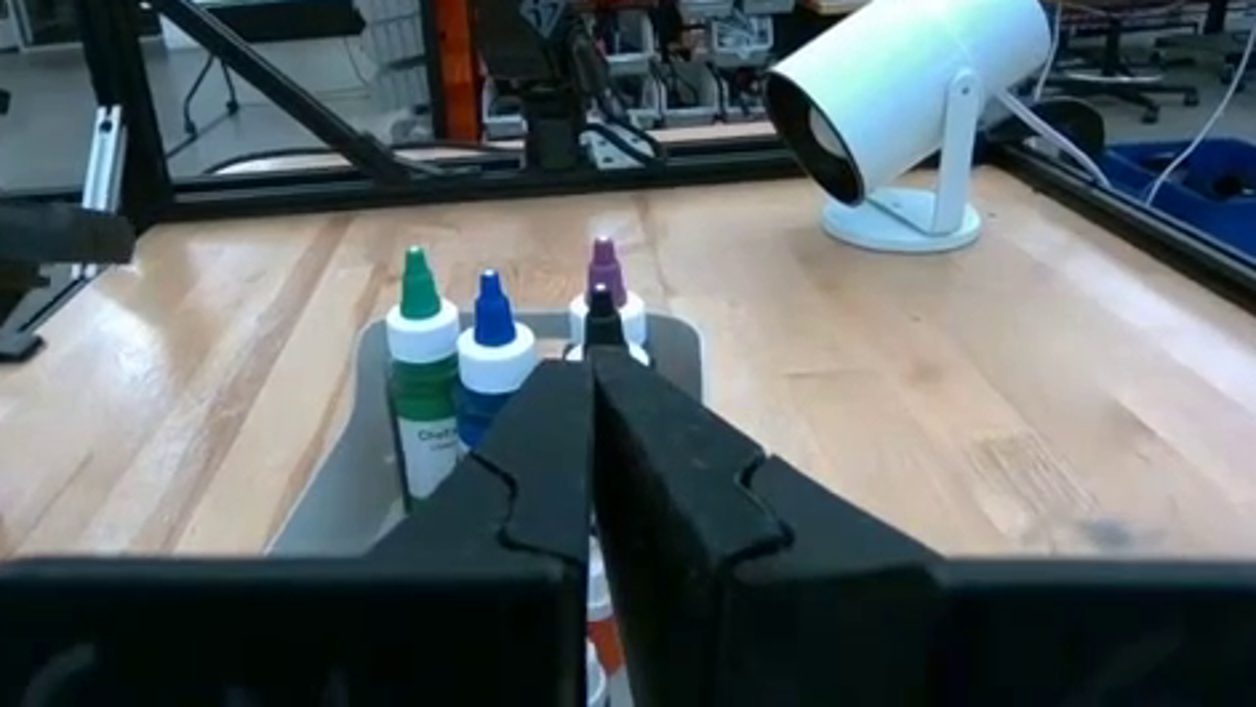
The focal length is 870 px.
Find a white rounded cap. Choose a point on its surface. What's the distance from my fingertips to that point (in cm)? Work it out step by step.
Where the fingertips would meet: pixel (587, 378), depth ≈ 10.9 cm
White rounded cap: pixel (494, 369), depth ≈ 29.1 cm
Forward = object depth − fingertip depth = 29.1 − 10.9 = 18.2 cm
Right of the fingertips ≈ -1.3 cm
Down from the fingertips ≈ 2.8 cm
Straight-line distance = √(forward² + right² + down²) = √(18.2² + (-1.3)² + 2.8²) = 18.5 cm
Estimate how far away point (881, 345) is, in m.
0.46
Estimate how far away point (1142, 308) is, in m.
0.47
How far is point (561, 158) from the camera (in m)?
0.73
